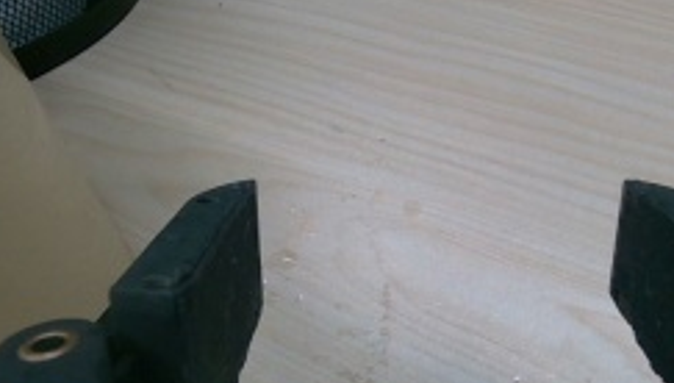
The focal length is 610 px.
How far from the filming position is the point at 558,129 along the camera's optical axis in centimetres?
24.1

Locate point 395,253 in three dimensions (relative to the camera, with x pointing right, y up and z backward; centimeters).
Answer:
(2.1, -2.2, -21.1)

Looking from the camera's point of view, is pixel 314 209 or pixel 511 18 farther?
pixel 511 18

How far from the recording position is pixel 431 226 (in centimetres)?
21.7

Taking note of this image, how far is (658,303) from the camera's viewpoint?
0.085 m

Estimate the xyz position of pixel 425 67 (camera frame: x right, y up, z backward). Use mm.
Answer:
(41, 56, -271)

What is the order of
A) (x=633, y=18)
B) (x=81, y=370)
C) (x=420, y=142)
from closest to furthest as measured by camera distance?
(x=81, y=370)
(x=420, y=142)
(x=633, y=18)

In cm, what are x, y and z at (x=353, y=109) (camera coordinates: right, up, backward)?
(0.8, 3.5, -25.9)

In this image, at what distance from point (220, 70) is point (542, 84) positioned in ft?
0.479

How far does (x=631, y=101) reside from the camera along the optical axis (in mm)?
248

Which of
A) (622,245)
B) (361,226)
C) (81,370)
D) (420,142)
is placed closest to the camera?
(81,370)

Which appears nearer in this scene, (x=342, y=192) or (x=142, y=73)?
(x=342, y=192)

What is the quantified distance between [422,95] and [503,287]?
98mm

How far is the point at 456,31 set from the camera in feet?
0.941

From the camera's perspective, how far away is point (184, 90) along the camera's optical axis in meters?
0.276

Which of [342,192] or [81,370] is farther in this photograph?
[342,192]

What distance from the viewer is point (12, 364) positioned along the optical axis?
0.211 feet

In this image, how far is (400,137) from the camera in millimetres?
246

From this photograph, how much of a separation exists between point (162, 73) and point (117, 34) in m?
0.043

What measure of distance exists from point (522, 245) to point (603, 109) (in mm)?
81

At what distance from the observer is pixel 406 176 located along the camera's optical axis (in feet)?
0.763

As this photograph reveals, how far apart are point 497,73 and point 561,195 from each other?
0.236 feet

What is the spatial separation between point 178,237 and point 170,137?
184mm
